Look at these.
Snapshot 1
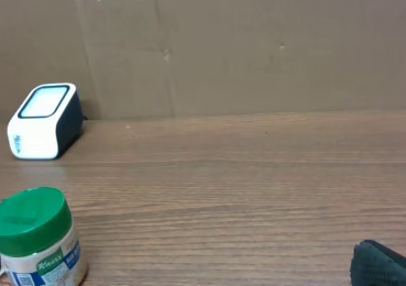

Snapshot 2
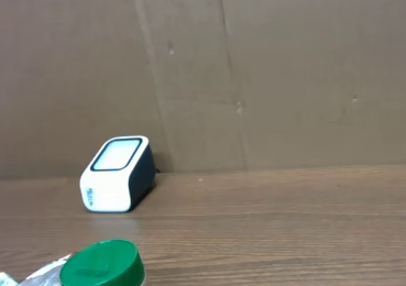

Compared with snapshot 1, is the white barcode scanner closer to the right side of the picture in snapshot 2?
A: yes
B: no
A
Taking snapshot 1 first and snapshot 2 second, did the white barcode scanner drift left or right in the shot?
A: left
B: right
B
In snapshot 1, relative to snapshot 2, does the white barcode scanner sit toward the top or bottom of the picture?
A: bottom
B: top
B
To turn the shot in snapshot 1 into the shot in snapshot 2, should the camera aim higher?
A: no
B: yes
B
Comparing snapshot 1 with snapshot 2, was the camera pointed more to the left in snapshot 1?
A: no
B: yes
A
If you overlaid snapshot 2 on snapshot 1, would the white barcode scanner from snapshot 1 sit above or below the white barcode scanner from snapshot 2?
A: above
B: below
A
